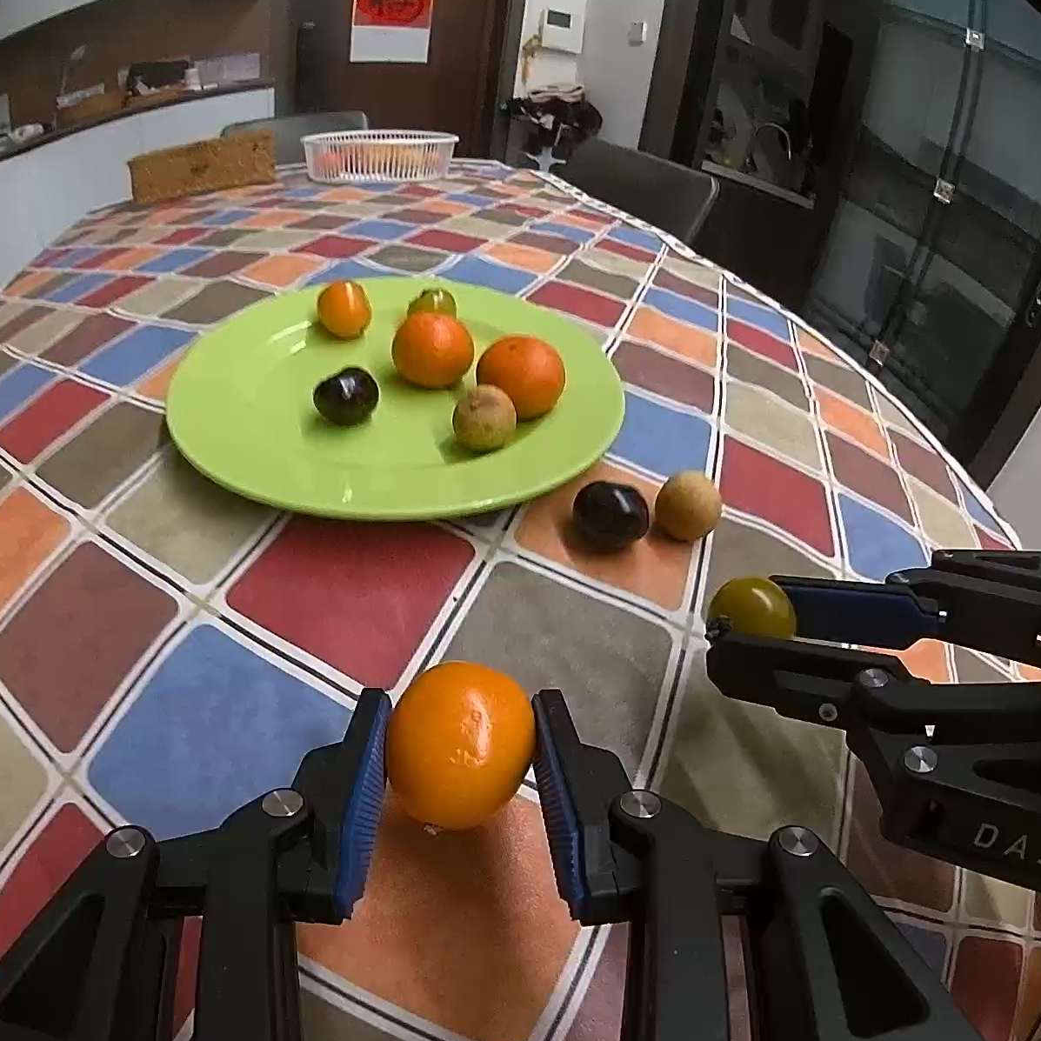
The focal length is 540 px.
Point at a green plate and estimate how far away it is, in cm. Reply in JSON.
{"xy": [257, 430], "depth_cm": 21.4}
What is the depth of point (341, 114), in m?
0.913
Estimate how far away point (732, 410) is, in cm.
28.6
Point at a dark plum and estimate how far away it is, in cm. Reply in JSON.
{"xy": [610, 515], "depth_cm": 18.7}
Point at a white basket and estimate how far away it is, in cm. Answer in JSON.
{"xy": [379, 154], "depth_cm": 64.0}
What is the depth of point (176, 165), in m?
0.596
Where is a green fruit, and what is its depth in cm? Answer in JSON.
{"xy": [753, 609], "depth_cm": 13.2}
